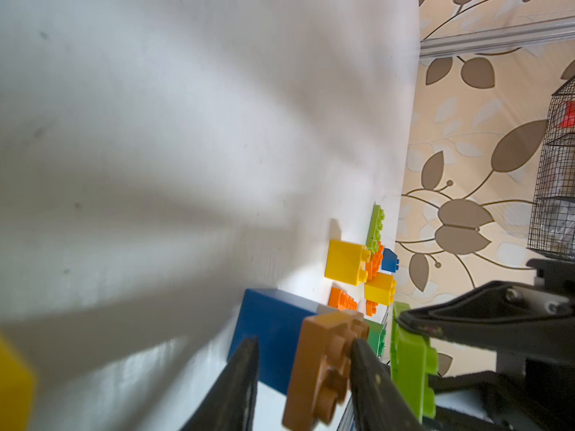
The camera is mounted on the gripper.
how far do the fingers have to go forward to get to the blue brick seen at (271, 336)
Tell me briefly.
About 0.8 centimeters.
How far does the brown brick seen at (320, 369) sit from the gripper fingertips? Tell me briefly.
About 2.2 centimeters straight-line.
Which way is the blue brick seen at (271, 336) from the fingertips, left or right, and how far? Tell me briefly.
1.5 centimeters to the left to line up with the blue brick seen at (271, 336).
